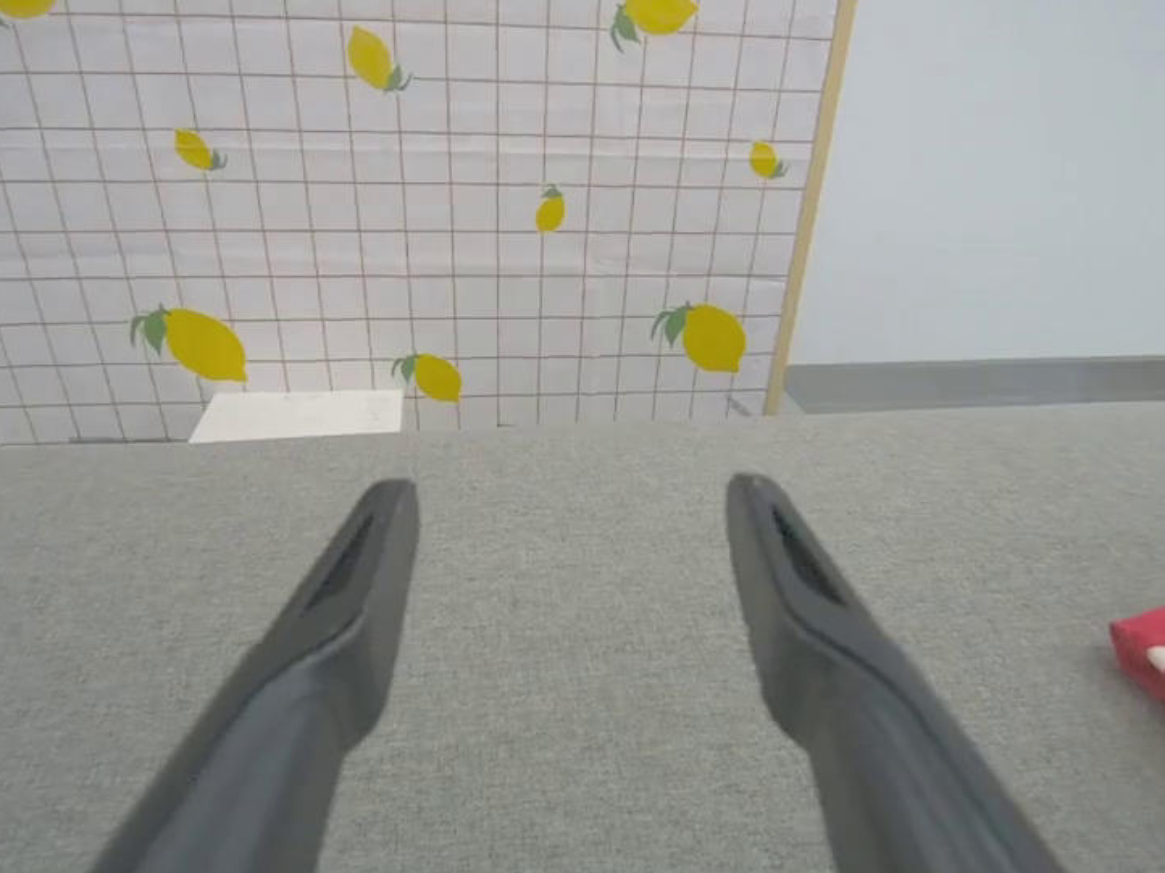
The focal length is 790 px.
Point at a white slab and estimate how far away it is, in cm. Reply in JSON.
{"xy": [244, 413], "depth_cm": 87.4}
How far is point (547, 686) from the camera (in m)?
0.262
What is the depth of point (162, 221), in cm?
79.0
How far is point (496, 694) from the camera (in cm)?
25.8
